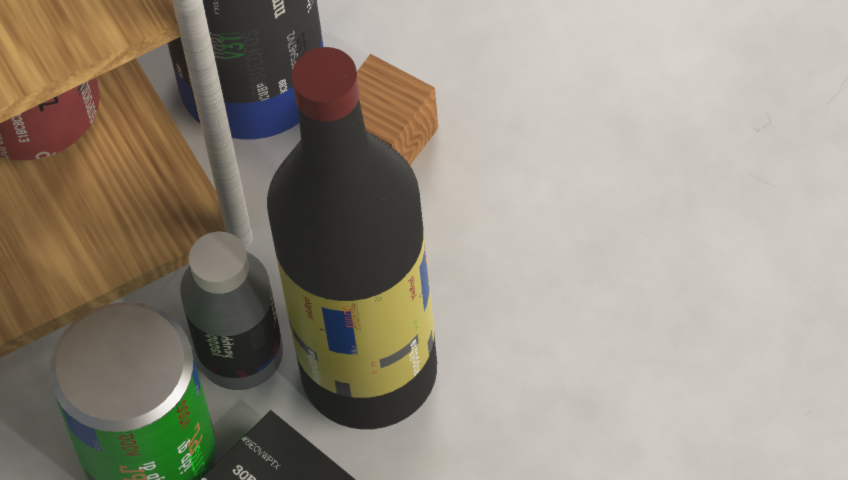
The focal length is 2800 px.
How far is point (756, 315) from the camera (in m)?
1.553
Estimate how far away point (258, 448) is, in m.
1.498
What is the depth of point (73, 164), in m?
1.608
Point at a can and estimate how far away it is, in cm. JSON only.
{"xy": [132, 396], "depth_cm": 142.5}
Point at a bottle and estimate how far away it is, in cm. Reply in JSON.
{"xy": [351, 256], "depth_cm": 136.6}
